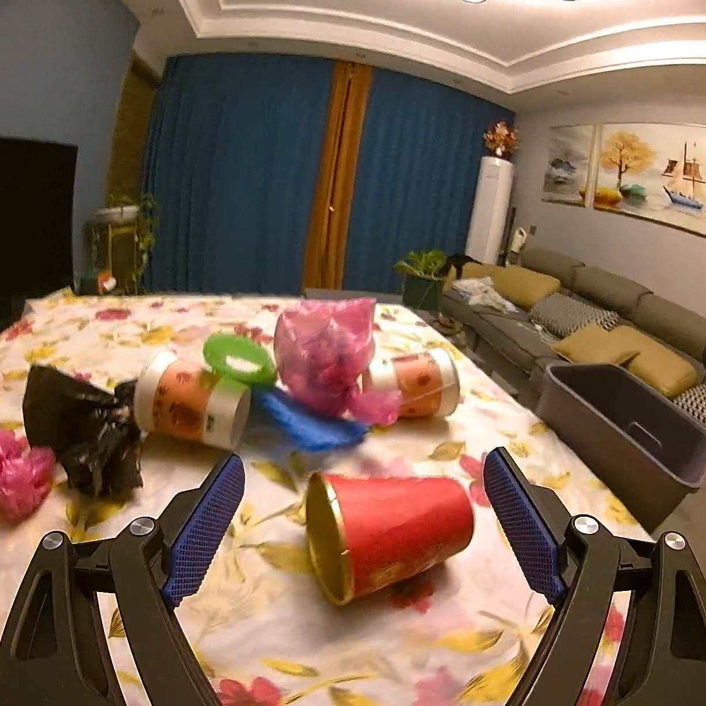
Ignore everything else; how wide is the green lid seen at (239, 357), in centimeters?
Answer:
approx. 3.4cm
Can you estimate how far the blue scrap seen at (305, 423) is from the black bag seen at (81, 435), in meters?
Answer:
approx. 0.180m
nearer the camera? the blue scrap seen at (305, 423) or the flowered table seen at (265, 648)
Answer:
the flowered table
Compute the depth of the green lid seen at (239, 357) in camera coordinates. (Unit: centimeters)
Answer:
approx. 23.9cm
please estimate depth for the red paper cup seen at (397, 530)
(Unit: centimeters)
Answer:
approx. 14.4cm
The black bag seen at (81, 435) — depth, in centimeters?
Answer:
approx. 19.4cm
